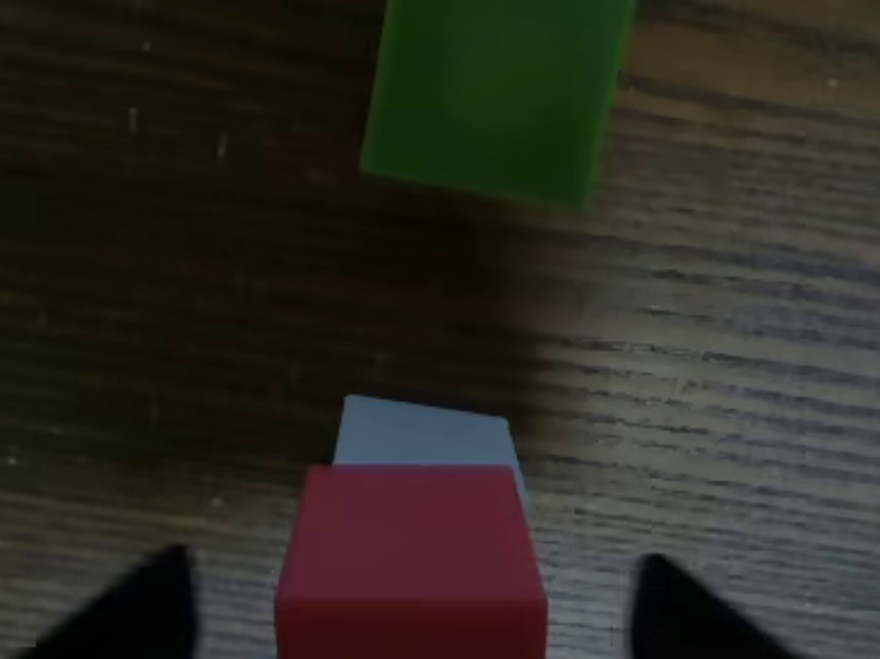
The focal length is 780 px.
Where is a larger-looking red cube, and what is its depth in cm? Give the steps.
Location: (412, 607)
Opposite edges: (277, 604), (544, 604)
Apparent size = 544 - 277 = 267 px
Real size ≈ 2.6 cm
Depth = focal length · real size / apparent size = 780 · 2.6 / 267 = 7.6 cm
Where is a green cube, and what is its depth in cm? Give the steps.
Location: (508, 20)
Opposite edges: (383, 48), (615, 92)
Apparent size = √((615 - 383)² + (92 - 48)²) = 236 px
Real size ≈ 2.5 cm
Depth = focal length · real size / apparent size = 780 · 2.5 / 236 = 8.3 cm
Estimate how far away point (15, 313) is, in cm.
11.9
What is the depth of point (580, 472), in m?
0.126
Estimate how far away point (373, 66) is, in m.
0.109
